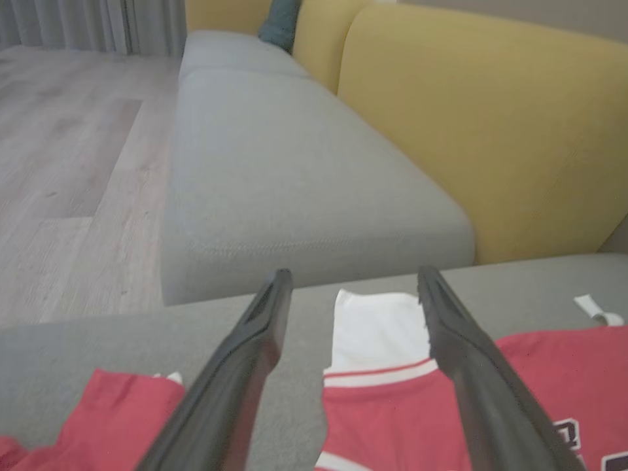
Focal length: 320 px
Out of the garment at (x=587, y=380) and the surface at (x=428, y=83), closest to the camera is the garment at (x=587, y=380).
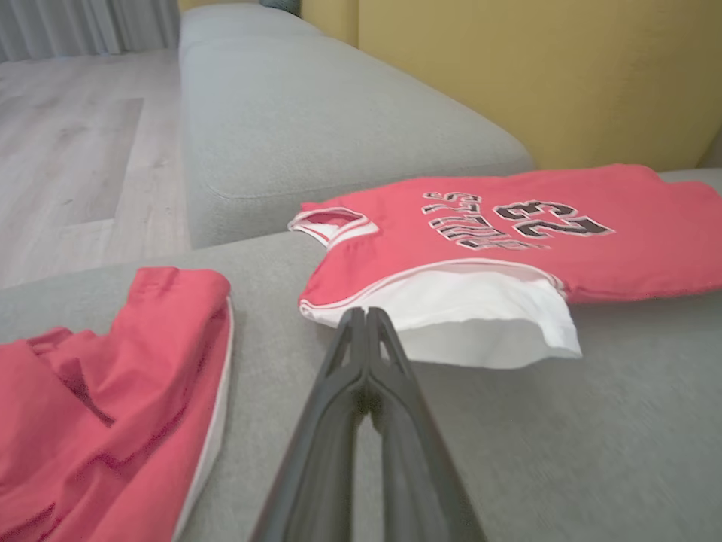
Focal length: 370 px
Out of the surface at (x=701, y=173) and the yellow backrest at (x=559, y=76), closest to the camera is the surface at (x=701, y=173).
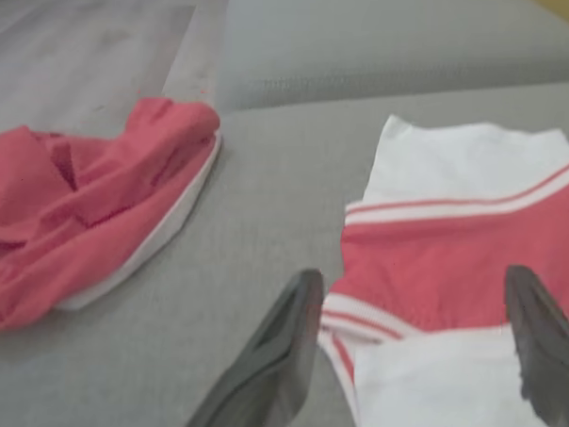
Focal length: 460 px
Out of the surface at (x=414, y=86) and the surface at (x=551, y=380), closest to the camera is the surface at (x=551, y=380).
